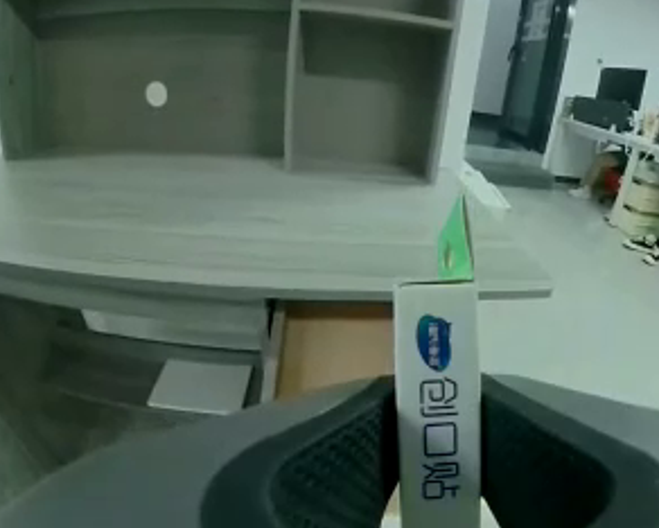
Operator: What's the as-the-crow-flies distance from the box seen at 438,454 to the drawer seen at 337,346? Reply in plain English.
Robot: I'd say 32.5 centimetres.
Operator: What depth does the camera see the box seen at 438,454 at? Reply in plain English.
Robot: Estimated at 9.7 centimetres.
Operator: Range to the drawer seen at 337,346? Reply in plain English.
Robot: Roughly 41.9 centimetres.
